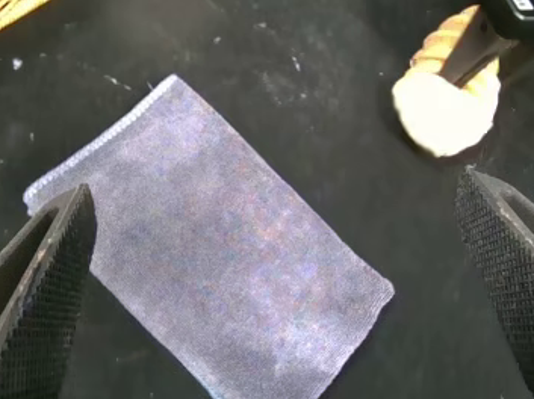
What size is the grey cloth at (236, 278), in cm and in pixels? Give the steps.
Real size ≈ 17.8 cm
Opposite edges: (97, 139), (333, 375)
Size in pixels = √((333 − 97)² + (375 − 139)²) = 334 px
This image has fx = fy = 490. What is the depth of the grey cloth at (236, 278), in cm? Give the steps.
Depth = focal length × real size ÷ size in pixels = 490 × 17.8 ÷ 334 = 26.1 cm
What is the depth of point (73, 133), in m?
0.273
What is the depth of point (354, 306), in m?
0.263
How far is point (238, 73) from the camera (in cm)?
31.5
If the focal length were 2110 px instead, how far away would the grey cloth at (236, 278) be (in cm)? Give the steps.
Depth = focal length × real size ÷ size in pixels = 2110 × 17.8 ÷ 334 = 112.4 cm
